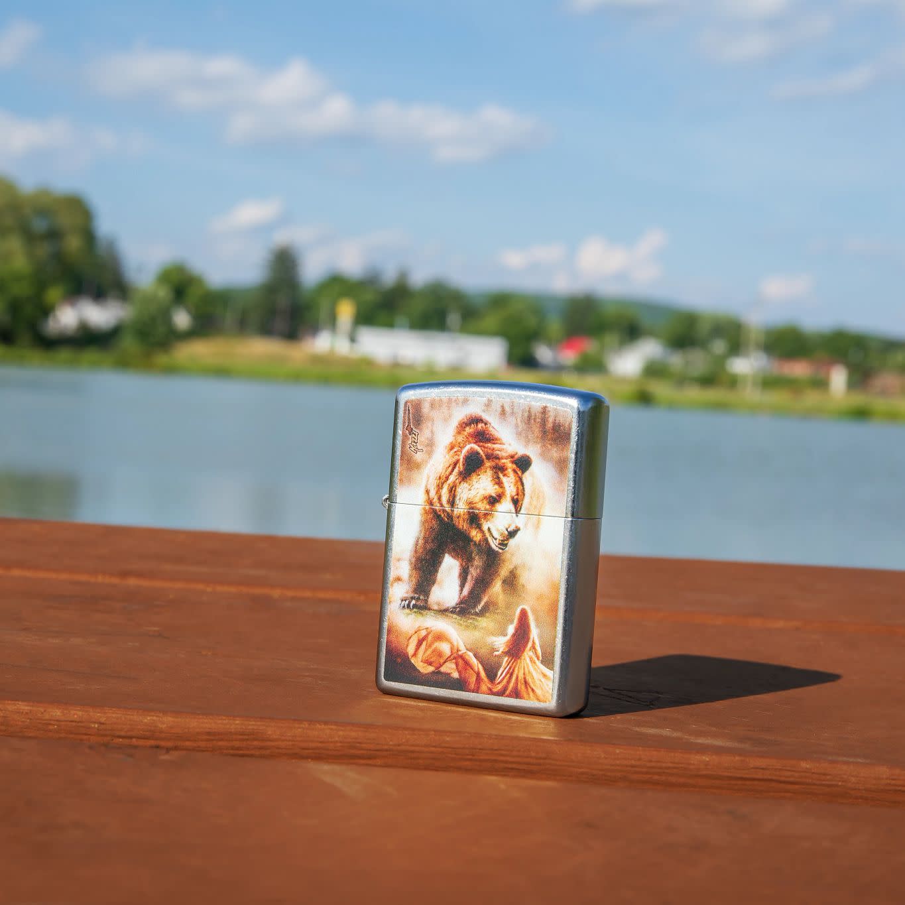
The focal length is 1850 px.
[request] How far from the spot at pixel (x=54, y=741) is the lighter lid seen at (x=516, y=427) (inches)? Number only.
[reply] 3.7
[request] How far from the lighter seen at (x=491, y=544) is the spot at pixel (x=561, y=656) (inches)? Number only.
[reply] 0.9
[request] How far from the spot at pixel (x=424, y=632) is the spot at pixel (x=282, y=766) (inches)? Number only.
[reply] 1.6
[request] Say whether the lighter seen at (x=491, y=544) is located less than 20 inches from the camera that shot this. True or false?
[reply] true
[request] Tell me the distance from the camera to the lighter lid seen at (x=516, y=427). Give it in inches. Number only.
[reply] 12.7
[request] how far away is the spot at pixel (x=282, y=766) from the camera in this shot
Give it in inches. Number only.
[reply] 11.7
[request] Let me know the depth of the spot at pixel (x=54, y=741). Give it in inches. Number only.
[reply] 11.9
